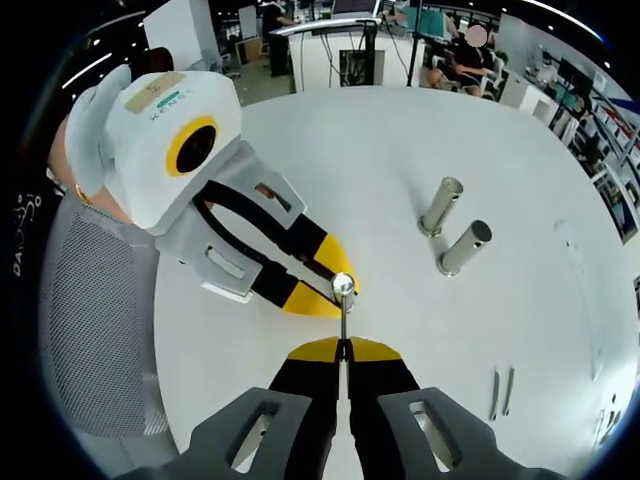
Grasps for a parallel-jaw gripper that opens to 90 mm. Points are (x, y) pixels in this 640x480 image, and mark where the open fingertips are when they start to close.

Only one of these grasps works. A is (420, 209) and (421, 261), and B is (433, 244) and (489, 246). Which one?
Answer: B

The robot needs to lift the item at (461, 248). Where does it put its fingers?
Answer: [[448, 231], [479, 268]]

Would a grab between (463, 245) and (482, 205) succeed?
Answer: No

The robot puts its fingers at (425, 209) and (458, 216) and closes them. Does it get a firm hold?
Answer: Yes

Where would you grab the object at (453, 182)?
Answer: [[422, 194], [460, 219]]

